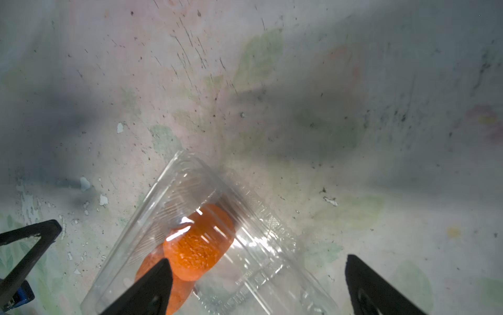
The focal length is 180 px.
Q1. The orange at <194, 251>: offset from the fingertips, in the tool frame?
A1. 4.8 cm to the left, 3.6 cm down and 3.5 cm forward

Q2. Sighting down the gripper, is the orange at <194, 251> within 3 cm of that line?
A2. no

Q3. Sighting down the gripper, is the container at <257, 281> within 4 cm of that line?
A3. no

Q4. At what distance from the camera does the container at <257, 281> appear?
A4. around 17.6 cm

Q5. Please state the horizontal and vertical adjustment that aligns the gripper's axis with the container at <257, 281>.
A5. 0.4 cm to the right and 9.0 cm down

